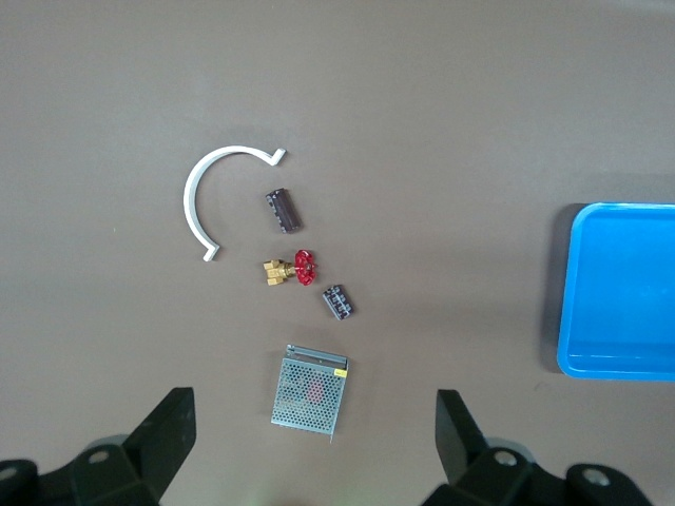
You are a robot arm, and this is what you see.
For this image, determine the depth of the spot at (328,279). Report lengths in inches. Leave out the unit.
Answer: 24.7
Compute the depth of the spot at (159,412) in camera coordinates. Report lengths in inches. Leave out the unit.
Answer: 5.1
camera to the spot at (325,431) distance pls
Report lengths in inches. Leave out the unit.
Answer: 24.6
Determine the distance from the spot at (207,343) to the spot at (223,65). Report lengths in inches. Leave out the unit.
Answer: 16.5
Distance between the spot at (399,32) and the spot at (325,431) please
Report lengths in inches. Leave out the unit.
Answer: 23.4
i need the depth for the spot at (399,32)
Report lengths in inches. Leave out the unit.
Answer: 22.4
